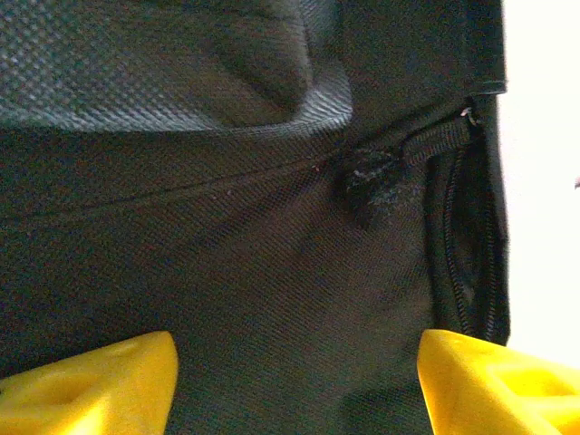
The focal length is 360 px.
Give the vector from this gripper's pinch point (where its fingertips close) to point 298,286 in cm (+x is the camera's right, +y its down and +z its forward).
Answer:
(0.1, -1.4, 1.2)

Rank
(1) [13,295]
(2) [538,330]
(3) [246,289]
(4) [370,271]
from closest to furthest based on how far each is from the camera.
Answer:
(1) [13,295] < (3) [246,289] < (4) [370,271] < (2) [538,330]

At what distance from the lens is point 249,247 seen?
9.5cm

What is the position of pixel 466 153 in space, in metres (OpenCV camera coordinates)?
(0.066, -0.024, 0.133)

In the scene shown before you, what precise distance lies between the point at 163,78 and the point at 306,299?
70 millimetres

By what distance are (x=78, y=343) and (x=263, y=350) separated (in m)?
0.05

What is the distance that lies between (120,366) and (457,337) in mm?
75

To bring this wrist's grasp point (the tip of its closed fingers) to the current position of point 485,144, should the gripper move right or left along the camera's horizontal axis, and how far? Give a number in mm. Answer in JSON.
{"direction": "right", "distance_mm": 69}

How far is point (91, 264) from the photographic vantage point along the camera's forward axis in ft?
0.25

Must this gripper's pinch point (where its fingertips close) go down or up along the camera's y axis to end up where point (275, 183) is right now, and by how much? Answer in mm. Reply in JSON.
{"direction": "up", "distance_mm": 44}

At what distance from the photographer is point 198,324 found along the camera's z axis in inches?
3.55

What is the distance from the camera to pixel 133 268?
3.18 inches

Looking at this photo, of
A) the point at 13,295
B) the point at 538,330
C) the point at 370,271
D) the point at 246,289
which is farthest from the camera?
the point at 538,330

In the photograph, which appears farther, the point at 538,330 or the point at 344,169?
the point at 538,330

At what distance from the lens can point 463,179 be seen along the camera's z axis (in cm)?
13.2

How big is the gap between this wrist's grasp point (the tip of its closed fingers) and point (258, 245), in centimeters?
2.9

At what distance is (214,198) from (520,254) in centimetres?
28.0

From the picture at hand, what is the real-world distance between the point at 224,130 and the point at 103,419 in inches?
2.45

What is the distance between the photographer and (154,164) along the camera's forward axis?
0.260 feet

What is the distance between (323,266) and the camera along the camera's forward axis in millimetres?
110

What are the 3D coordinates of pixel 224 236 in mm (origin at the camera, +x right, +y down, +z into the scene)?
(-17, 5, 92)

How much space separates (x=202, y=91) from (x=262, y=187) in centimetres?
2.8

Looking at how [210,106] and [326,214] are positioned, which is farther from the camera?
[326,214]

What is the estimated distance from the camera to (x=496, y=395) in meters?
0.06

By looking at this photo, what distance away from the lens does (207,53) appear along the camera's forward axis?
7.9cm

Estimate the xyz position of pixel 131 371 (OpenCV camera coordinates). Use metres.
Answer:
(-0.032, 0.031, 0.071)

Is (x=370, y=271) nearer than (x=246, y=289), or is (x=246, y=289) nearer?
(x=246, y=289)
